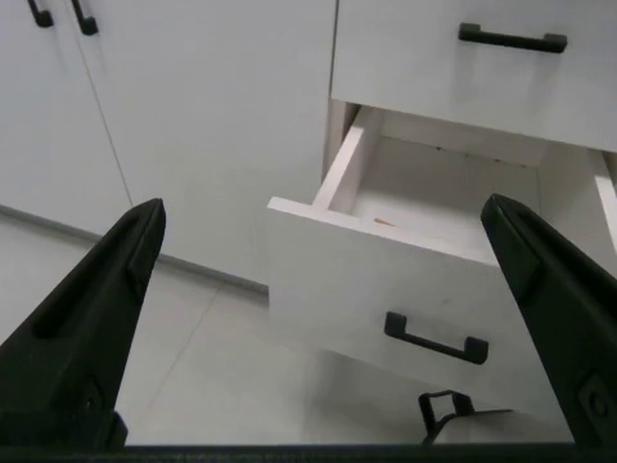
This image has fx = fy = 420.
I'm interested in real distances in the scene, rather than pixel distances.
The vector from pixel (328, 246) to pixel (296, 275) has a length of 61 mm.
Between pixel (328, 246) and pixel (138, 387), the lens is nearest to pixel (328, 246).
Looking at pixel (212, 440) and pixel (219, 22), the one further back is pixel (212, 440).
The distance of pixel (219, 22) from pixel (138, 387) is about 653 mm.
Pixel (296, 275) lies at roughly 431 mm from the camera.
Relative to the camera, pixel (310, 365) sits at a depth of 815 mm.
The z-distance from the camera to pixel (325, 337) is 489 mm.
